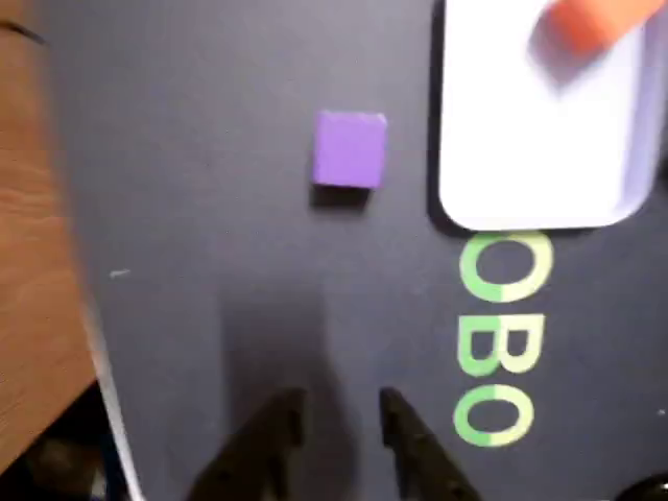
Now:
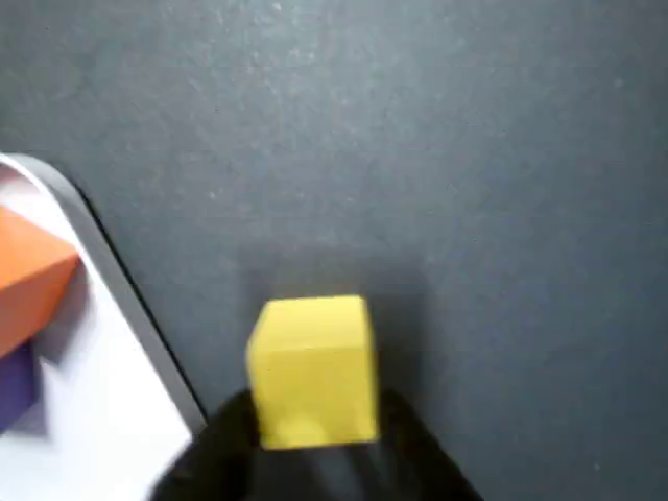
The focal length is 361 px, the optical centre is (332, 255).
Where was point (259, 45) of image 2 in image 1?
out of view
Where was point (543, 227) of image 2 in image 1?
out of view
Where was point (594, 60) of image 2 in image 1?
out of view
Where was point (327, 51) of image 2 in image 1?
out of view
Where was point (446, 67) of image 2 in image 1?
out of view
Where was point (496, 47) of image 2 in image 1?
out of view
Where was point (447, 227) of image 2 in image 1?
out of view
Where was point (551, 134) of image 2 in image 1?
out of view
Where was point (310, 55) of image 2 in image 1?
out of view
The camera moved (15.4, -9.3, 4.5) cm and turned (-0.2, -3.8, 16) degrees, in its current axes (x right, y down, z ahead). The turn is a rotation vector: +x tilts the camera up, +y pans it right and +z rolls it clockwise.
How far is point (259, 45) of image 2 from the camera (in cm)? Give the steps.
In image 1: out of view, so can't triangulate
Estimated depth ≈ 7.5 cm
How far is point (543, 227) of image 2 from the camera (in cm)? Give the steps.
In image 1: out of view, so can't triangulate
Estimated depth ≈ 8.4 cm
